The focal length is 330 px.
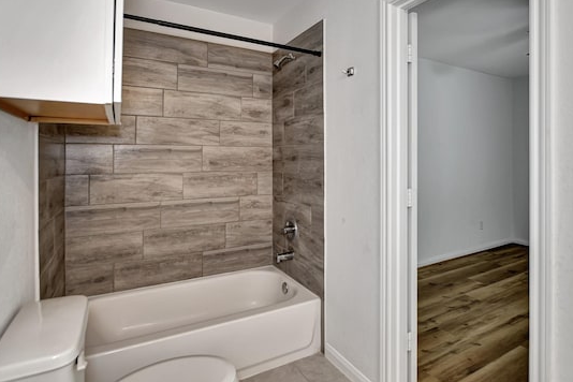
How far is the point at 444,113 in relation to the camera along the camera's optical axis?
4.25 meters

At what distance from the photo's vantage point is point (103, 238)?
2.49m

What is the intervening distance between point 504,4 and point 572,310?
7.98ft

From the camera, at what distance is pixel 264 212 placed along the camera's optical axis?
9.89 feet

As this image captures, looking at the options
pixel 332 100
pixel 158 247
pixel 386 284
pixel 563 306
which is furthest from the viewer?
pixel 158 247

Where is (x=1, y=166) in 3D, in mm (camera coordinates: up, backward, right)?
(86, -1196, -1000)

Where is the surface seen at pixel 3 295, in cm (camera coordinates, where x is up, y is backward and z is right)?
(-36, -120, -99)

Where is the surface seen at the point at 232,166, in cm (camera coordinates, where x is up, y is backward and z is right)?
(21, -286, -46)

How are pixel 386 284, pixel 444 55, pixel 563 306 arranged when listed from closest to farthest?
pixel 563 306 → pixel 386 284 → pixel 444 55

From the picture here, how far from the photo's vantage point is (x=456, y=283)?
3517mm

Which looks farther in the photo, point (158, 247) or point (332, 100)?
point (158, 247)

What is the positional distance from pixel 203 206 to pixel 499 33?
318cm

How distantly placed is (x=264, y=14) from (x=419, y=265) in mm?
3292

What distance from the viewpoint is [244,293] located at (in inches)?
112

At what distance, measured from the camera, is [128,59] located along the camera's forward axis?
96.6 inches

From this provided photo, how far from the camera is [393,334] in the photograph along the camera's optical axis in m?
1.75

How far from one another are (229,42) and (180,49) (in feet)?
1.33

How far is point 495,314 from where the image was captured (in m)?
2.80

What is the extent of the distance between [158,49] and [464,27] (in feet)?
8.67

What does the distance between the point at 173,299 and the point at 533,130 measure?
2476mm

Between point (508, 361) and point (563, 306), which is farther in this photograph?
point (508, 361)

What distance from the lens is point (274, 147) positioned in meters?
2.96

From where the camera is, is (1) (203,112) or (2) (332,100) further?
(1) (203,112)
